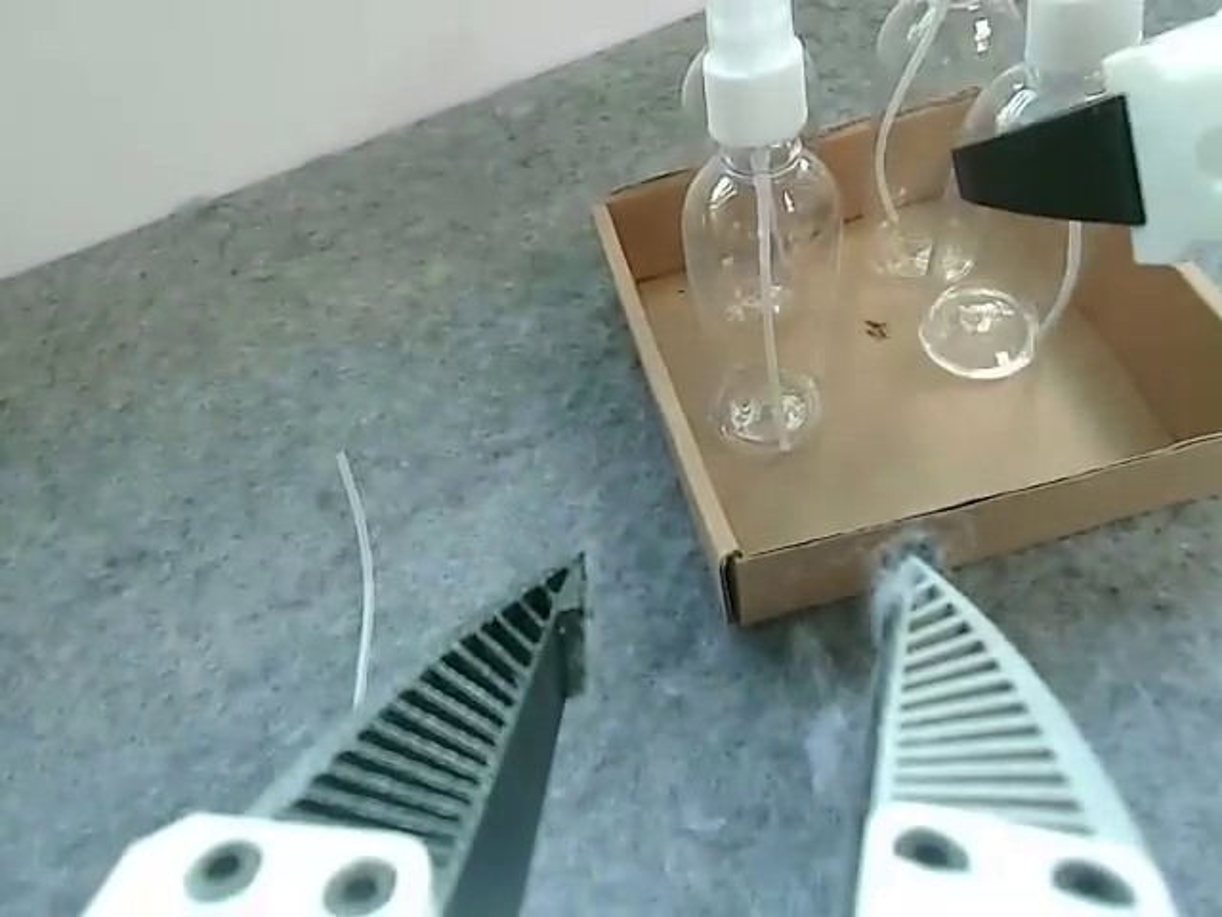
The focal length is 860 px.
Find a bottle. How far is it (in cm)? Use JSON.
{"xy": [760, 205], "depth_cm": 21.1}
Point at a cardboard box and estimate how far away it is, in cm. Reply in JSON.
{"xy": [1100, 434], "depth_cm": 26.0}
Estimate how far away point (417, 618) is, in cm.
26.3
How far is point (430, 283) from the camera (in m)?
0.353
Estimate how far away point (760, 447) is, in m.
0.276
